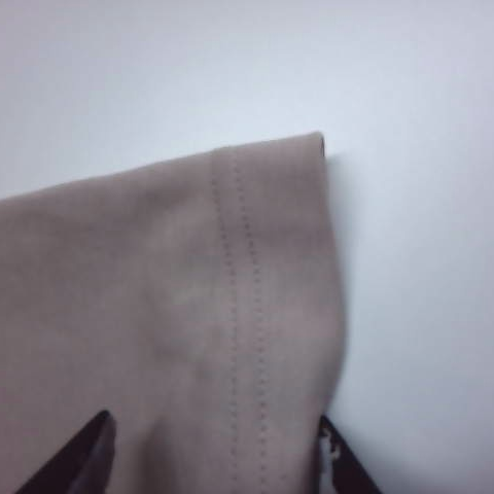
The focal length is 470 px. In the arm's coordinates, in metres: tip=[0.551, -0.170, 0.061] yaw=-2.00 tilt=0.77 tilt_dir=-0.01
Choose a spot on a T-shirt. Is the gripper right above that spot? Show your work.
T-shirt: pixel (248, 329)
Going straight down, the gripper lands at: (226, 422)
Gap right in the picture ≈ 0.004 m
Gap up in the picture ≈ 0.020 m
Picture right, in the arm's axes = (cos(yaw), sin(yaw)) = (cos(-2.00), sin(-2.00)) = (-0.416, -0.909)
Picture up, in the arm's axes = (-sin(yaw), cos(yaw)) = (0.909, -0.416)
Move = gap right * picture right + gap up * picture up = 0.004 * (-0.416, -0.909) + 0.020 * (0.909, -0.416) = (0.017, -0.012) m
Goal = tip + move = (0.551, -0.170) + (0.017, -0.012) = (0.568, -0.182) m
Distance to move = sqrt(0.017^2 + (-0.012)^2) = 0.021 m
Lined up (within 0.02 m)? 0.021 >= 0.02, so no
